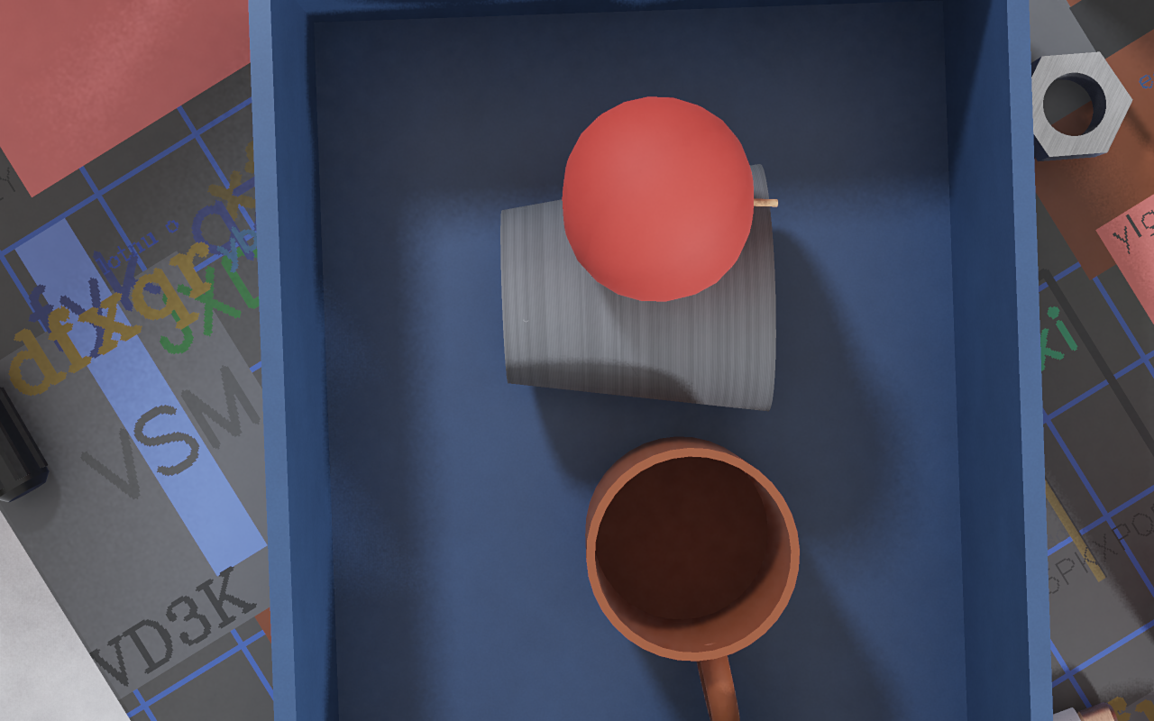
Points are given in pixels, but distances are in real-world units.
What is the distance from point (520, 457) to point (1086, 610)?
230 millimetres

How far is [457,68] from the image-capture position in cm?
80.6

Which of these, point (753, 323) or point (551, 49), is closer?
point (753, 323)

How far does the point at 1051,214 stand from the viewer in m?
0.809

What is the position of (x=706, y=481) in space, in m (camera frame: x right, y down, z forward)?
(0.050, 0.047, 0.803)

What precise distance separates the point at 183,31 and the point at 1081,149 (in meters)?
0.350

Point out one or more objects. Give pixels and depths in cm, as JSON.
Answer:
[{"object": "mug", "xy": [691, 556], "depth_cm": 80.3}]

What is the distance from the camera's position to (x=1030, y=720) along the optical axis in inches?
27.26

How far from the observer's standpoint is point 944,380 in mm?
807

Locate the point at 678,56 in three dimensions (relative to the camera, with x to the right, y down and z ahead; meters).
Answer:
(0.040, -0.119, 0.806)

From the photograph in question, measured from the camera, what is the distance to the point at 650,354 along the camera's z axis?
0.730 meters

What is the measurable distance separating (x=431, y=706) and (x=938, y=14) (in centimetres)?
33.4

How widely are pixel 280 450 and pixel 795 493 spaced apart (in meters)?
0.219

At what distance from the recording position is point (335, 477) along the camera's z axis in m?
0.807

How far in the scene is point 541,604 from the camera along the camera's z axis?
0.808 meters

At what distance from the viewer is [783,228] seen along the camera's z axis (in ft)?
2.646

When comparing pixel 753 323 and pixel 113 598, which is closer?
pixel 753 323
